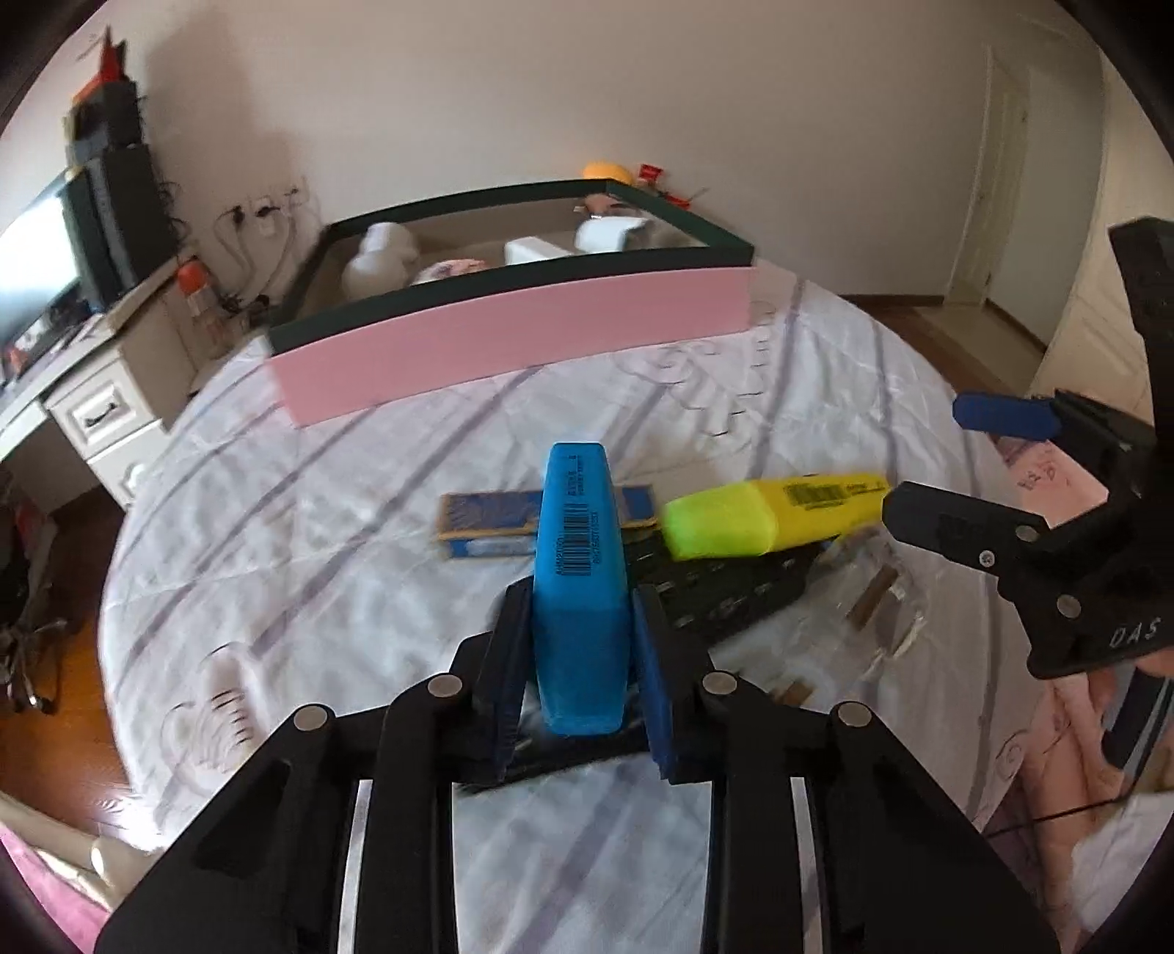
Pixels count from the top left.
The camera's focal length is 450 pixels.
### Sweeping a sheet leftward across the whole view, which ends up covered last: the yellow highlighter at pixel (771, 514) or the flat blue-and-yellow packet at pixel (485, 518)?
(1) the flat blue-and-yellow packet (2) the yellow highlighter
(1) the flat blue-and-yellow packet

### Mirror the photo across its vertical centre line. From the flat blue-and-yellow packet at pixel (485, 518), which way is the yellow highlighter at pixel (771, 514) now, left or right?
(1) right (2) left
(2) left

